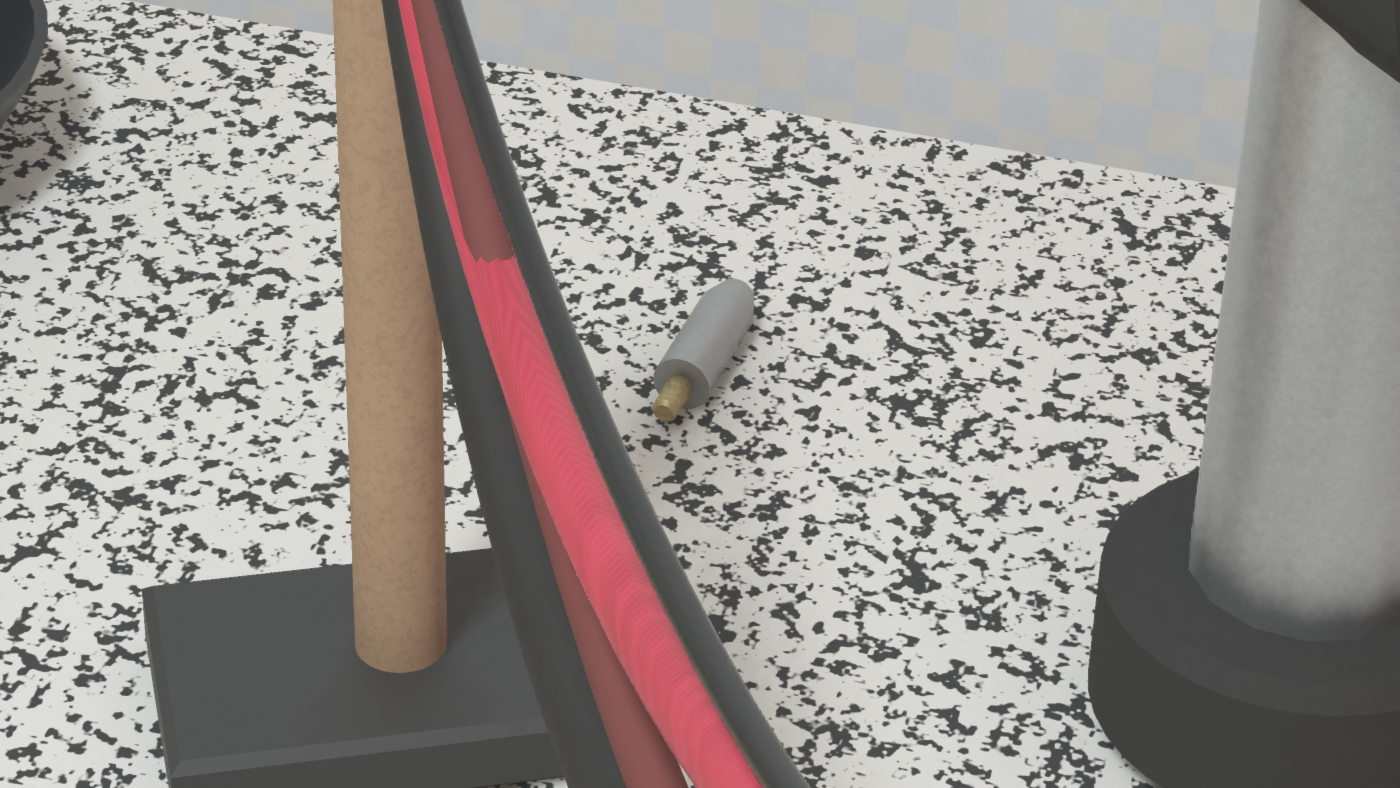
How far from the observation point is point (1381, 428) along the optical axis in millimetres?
638

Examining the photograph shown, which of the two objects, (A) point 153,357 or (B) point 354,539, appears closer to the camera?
(B) point 354,539

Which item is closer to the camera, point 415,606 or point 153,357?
point 415,606

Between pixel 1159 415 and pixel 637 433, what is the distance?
0.361ft

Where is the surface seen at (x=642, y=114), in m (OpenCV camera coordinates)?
(-0.014, -0.066, 0.874)

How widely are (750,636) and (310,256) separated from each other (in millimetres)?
161

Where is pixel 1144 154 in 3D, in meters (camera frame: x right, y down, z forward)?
(0.121, -0.065, 1.009)

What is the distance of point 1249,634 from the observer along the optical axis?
66.6cm

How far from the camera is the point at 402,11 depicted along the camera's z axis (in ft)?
1.821

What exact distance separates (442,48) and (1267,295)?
166 mm

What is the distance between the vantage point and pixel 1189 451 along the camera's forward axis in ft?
2.526

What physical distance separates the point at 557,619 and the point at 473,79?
0.080m

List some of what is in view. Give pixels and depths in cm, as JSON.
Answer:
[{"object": "plug", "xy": [703, 348], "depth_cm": 77.5}]

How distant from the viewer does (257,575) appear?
704 mm

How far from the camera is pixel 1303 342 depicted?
0.630 m

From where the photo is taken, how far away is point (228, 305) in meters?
0.804

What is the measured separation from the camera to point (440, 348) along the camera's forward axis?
0.648m

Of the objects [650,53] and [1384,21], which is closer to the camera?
[1384,21]
